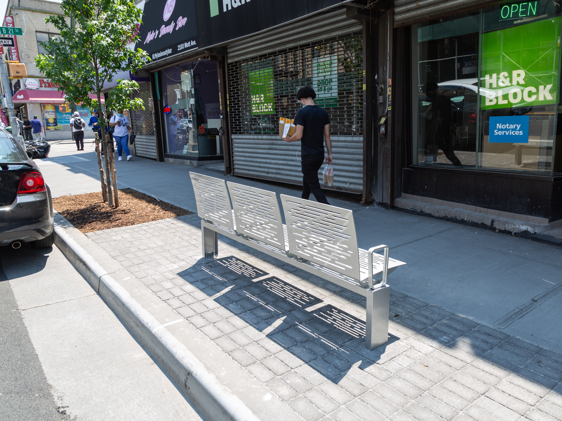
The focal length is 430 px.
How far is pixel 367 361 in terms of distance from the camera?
119 inches

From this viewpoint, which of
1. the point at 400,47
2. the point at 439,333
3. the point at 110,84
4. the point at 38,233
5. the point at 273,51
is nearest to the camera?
the point at 439,333

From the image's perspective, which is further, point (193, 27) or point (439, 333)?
point (193, 27)

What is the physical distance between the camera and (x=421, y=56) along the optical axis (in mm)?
6904

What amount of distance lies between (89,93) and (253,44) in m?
3.87

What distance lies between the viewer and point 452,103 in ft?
21.6

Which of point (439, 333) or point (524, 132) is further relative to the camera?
point (524, 132)

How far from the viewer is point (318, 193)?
20.8 ft

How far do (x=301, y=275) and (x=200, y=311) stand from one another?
1278 millimetres

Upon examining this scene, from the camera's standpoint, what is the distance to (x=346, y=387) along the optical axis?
273cm

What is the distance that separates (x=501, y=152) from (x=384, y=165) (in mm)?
1863

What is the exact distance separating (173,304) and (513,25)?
5588 millimetres

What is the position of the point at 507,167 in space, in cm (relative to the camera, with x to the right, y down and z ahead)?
(321, -62, 597)

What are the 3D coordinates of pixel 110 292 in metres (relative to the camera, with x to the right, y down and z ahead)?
(-1.74, 0.84, 4.43)

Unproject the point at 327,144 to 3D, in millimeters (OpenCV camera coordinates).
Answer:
(698, -976, 6334)

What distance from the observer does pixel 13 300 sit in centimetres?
459

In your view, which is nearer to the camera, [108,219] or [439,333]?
[439,333]

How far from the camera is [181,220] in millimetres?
7252

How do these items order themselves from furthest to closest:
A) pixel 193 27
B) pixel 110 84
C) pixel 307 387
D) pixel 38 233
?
pixel 110 84 > pixel 193 27 > pixel 38 233 > pixel 307 387

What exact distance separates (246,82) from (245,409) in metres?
9.23

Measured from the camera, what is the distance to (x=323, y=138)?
6.38m

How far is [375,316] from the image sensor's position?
3.09m

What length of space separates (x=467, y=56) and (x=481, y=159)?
5.04 ft
